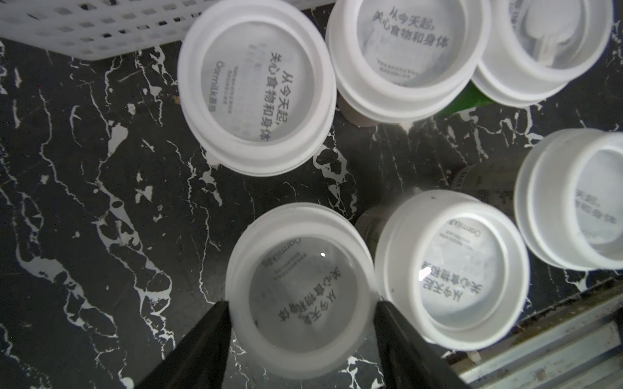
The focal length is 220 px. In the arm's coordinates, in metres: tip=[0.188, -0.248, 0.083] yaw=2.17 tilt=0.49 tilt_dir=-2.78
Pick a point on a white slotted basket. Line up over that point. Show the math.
White slotted basket: at (89, 30)
Where the gripper would land: (293, 259)
Gap right in the image ≈ -0.110 m
Gap up in the image ≈ 0.131 m
Image right, in the arm's axes = (cos(yaw), sin(yaw)) = (cos(2.17), sin(2.17)) = (-0.564, 0.826)
Image up, in the arm's axes = (-sin(yaw), cos(yaw)) = (-0.826, -0.564)
Move = gap right * image right + gap up * image up = -0.110 * (-0.564, 0.826) + 0.131 * (-0.826, -0.564) = (-0.046, -0.165) m
New position = tip + move = (0.188, -0.248) + (-0.046, -0.165) = (0.142, -0.413) m
Length of the move = sqrt((-0.046)^2 + (-0.165)^2) = 0.171 m
Already lined up (within 0.02 m)? 0.171 >= 0.02, so no
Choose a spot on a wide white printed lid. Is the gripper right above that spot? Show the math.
Wide white printed lid: at (256, 78)
Where the gripper would land: (293, 259)
Gap right in the image ≈ -0.021 m
Gap up in the image ≈ 0.098 m
Image right, in the arm's axes = (cos(yaw), sin(yaw)) = (cos(2.17), sin(2.17)) = (-0.564, 0.826)
Image up, in the arm's axes = (-sin(yaw), cos(yaw)) = (-0.826, -0.564)
Move = gap right * image right + gap up * image up = -0.021 * (-0.564, 0.826) + 0.098 * (-0.826, -0.564) = (-0.069, -0.073) m
New position = tip + move = (0.188, -0.248) + (-0.069, -0.073) = (0.119, -0.321) m
Length of the move = sqrt((-0.069)^2 + (-0.073)^2) = 0.100 m
Lined up (within 0.02 m)? 0.100 >= 0.02, so no
